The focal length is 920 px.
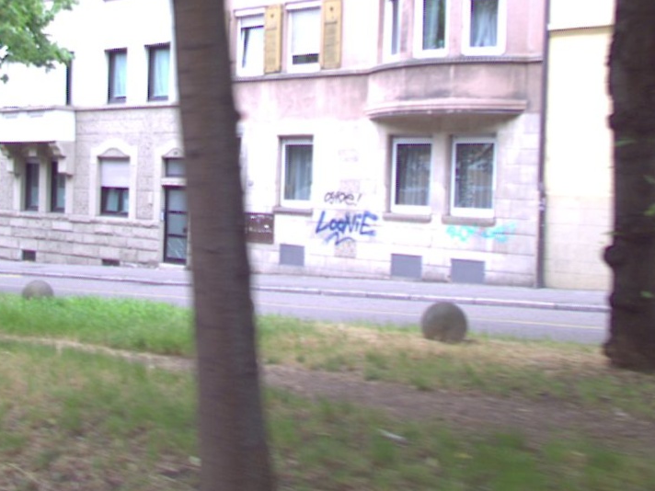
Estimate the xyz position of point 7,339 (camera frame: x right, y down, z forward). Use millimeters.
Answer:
(-3551, 1029, 9909)

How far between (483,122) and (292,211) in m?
5.30

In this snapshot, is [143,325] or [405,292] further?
[405,292]

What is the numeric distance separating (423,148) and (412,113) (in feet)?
5.10

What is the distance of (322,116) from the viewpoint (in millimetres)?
21847

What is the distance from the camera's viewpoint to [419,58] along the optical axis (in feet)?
64.9

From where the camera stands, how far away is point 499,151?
80.8 ft

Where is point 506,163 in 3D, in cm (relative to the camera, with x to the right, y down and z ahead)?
(459, -212, 2462)

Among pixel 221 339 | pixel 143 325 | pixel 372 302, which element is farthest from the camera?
pixel 372 302

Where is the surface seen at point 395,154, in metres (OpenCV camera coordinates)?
(1.48, -2.02, 21.00)

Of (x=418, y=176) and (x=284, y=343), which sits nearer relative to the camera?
(x=284, y=343)

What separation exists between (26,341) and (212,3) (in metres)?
7.08

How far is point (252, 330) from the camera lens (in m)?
10.1

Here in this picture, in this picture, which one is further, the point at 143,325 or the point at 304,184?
the point at 304,184

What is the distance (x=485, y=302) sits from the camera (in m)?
16.9

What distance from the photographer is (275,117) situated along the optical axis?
22.7 m

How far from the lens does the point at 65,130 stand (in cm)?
2699

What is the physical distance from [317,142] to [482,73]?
182 inches

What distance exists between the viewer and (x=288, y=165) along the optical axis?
23.3 metres

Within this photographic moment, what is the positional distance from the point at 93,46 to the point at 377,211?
11.1 meters

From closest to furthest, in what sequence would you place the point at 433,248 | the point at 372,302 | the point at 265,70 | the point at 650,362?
the point at 650,362 → the point at 372,302 → the point at 433,248 → the point at 265,70

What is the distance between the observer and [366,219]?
69.8ft

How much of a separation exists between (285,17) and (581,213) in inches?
346
